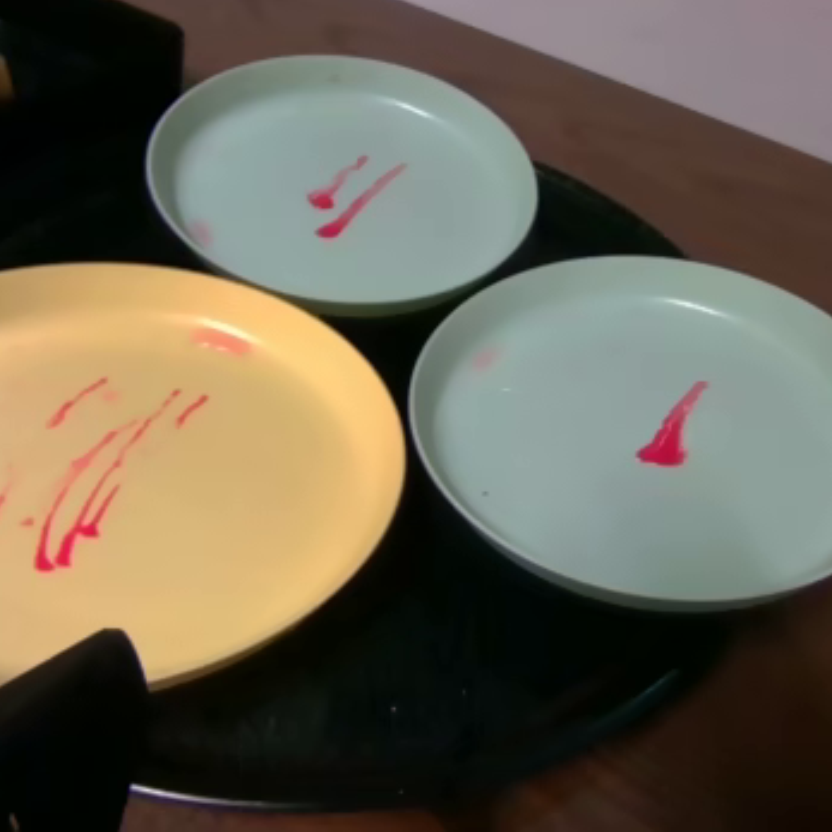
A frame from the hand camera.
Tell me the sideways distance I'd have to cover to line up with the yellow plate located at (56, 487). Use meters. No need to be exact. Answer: 0.15 meters left
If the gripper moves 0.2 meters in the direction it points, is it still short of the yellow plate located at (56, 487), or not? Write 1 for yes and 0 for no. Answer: 0
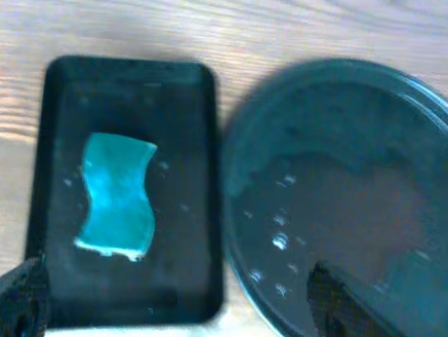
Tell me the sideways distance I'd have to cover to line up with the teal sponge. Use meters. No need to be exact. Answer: 0.06 meters left
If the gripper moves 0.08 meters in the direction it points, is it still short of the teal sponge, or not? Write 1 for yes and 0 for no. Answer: 1
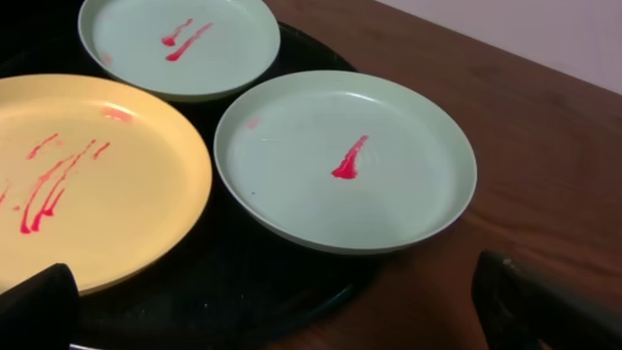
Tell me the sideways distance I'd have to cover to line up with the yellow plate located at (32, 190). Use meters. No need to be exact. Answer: 0.15 meters left
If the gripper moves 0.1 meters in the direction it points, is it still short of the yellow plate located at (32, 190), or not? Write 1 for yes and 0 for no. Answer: 1
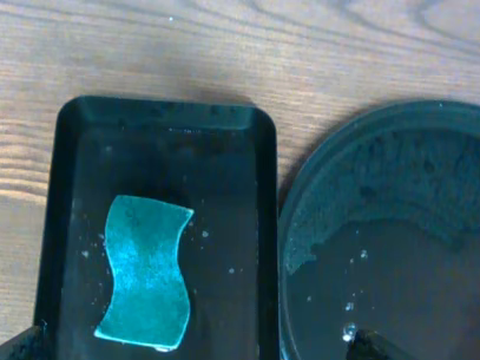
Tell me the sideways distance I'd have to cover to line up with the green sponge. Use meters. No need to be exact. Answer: 0.04 meters left
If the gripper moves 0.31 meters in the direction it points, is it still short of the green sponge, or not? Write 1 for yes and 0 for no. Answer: 0
